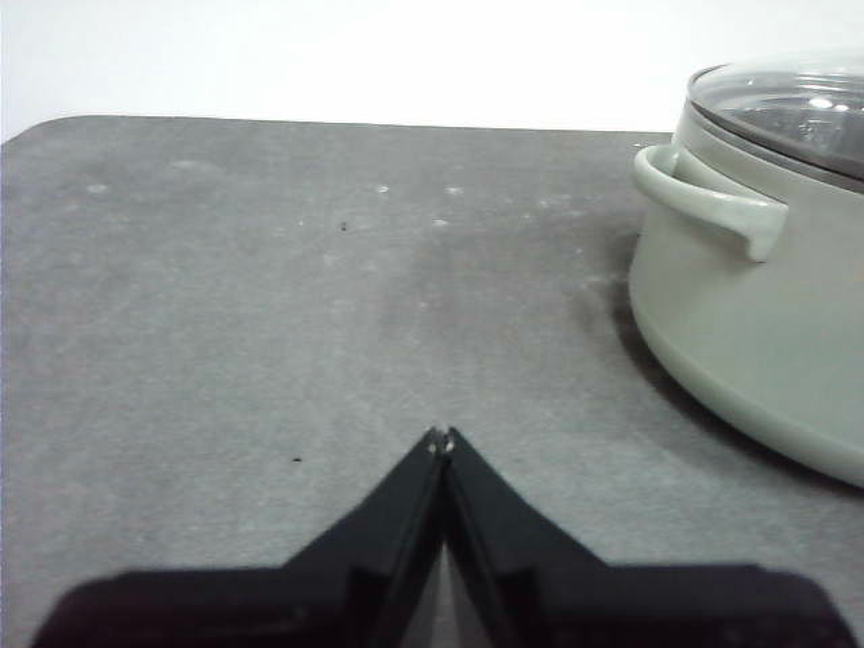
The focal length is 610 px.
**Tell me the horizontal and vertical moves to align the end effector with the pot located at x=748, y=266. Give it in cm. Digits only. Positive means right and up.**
[+12.3, +0.7]

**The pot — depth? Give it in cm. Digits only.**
24.8

